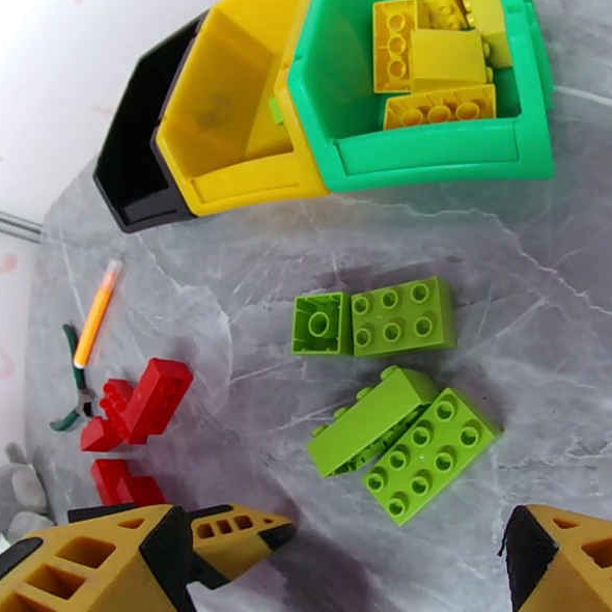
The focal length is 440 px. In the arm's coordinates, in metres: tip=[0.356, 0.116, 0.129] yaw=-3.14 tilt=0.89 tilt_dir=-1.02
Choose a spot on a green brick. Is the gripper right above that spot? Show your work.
Green brick: pixel (449, 435)
Spot straight below the gripper: (489, 472)
Gap right in the picture ≈ -0.013 m
Gap up in the picture ≈ 0.020 m
Picture right, in the arm's axes = (cos(yaw), sin(yaw)) = (cos(-3.14), sin(-3.14)) = (-1.000, -0.002)
Picture up, in the arm's axes = (-sin(yaw), cos(yaw)) = (0.002, -1.000)
Move = gap right · picture right + gap up · picture up = -0.013 · (-1.000, -0.002) + 0.020 · (0.002, -1.000) = (0.013, -0.020) m
New position = tip + move = (0.356, 0.116) + (0.013, -0.020) = (0.369, 0.096) m
Length of the move = √(0.013² + (-0.020)²) = 0.024 m
Lined up (within 0.02 m)? 0.024 ≥ 0.02, so no
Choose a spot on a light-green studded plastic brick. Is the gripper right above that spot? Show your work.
Light-green studded plastic brick: pixel (323, 331)
Spot straight below the gripper: (489, 472)
Gap right in the picture ≈ -0.082 m
Gap up in the picture ≈ 0.075 m
Picture right, in the arm's axes = (cos(yaw), sin(yaw)) = (cos(-3.14), sin(-3.14)) = (-1.000, -0.002)
Picture up, in the arm's axes = (-sin(yaw), cos(yaw)) = (0.002, -1.000)
Move = gap right · picture right + gap up · picture up = -0.082 · (-1.000, -0.002) + 0.075 · (0.002, -1.000) = (0.082, -0.075) m
New position = tip + move = (0.356, 0.116) + (0.082, -0.075) = (0.438, 0.041) m
Length of the move = √(0.082² + (-0.075)²) = 0.111 m
Lined up (within 0.02 m)? 0.111 ≥ 0.02, so no
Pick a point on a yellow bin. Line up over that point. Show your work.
Yellow bin: pixel (227, 132)
Spot straight below the gripper: (489, 472)
Gap right in the picture ≈ -0.164 m
Gap up in the picture ≈ 0.236 m
Picture right, in the arm's axes = (cos(yaw), sin(yaw)) = (cos(-3.14), sin(-3.14)) = (-1.000, -0.002)
Picture up, in the arm's axes = (-sin(yaw), cos(yaw)) = (0.002, -1.000)
Move = gap right · picture right + gap up · picture up = -0.164 · (-1.000, -0.002) + 0.236 · (0.002, -1.000) = (0.164, -0.236) m
New position = tip + move = (0.356, 0.116) + (0.164, -0.236) = (0.520, -0.120) m
Length of the move = √(0.164² + (-0.236)²) = 0.287 m
Lined up before the move (within 0.02 m)? 0.287 ≥ 0.02, so no
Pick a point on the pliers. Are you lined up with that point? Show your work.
Pliers: pixel (83, 406)
Spot straight below the gripper: (489, 472)
Gap right in the picture ≈ -0.409 m
Gap up in the picture ≈ 0.032 m
Picture right, in the arm's axes = (cos(yaw), sin(yaw)) = (cos(-3.14), sin(-3.14)) = (-1.000, -0.002)
Picture up, in the arm's axes = (-sin(yaw), cos(yaw)) = (0.002, -1.000)
Move = gap right · picture right + gap up · picture up = -0.409 · (-1.000, -0.002) + 0.032 · (0.002, -1.000) = (0.409, -0.031) m
New position = tip + move = (0.356, 0.116) + (0.409, -0.031) = (0.765, 0.085) m
Length of the move = √(0.409² + (-0.031)²) = 0.410 m
Lined up (within 0.02 m)? 0.410 ≥ 0.02, so no
